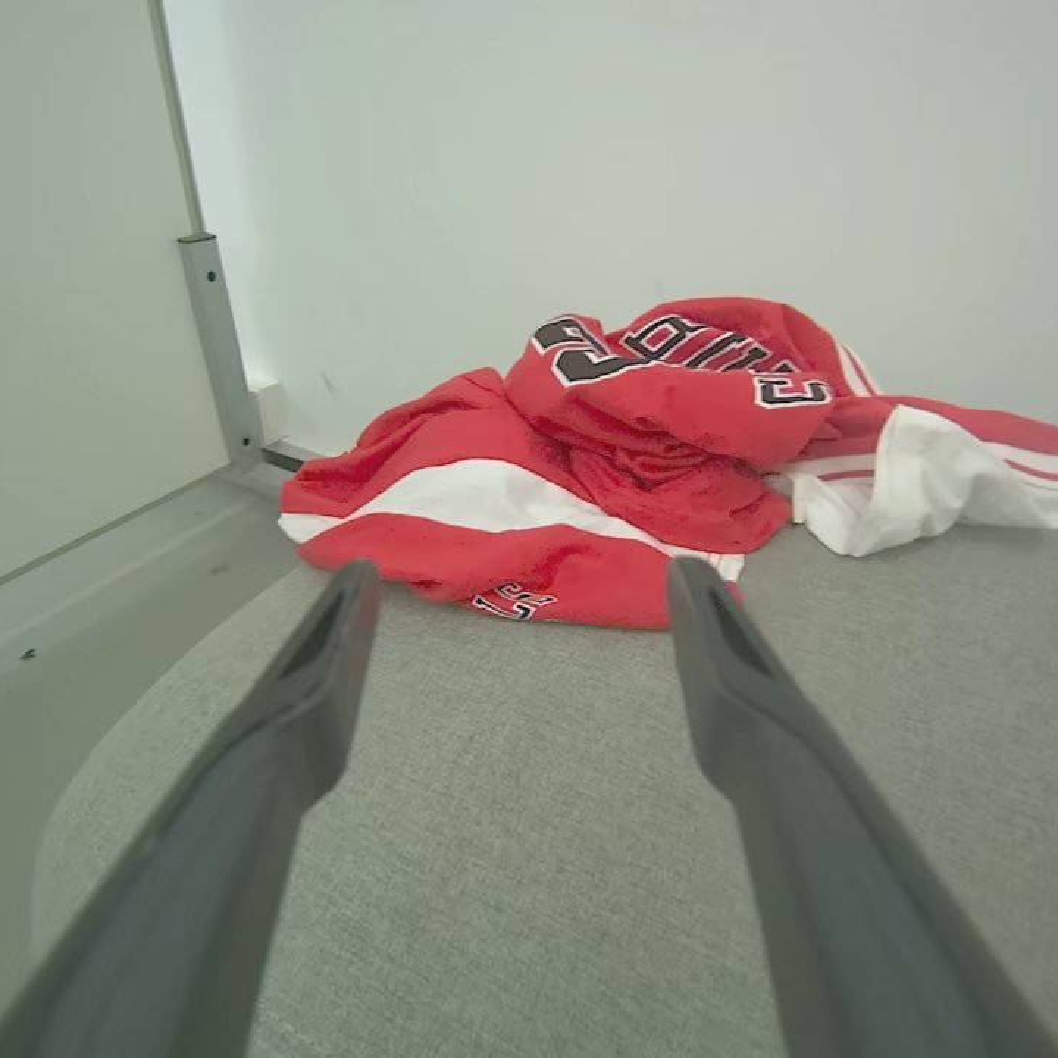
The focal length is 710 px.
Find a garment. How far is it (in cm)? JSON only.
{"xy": [679, 431], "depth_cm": 32.3}
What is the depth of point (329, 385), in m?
1.003
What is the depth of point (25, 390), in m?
0.765
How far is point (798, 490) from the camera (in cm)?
35.9
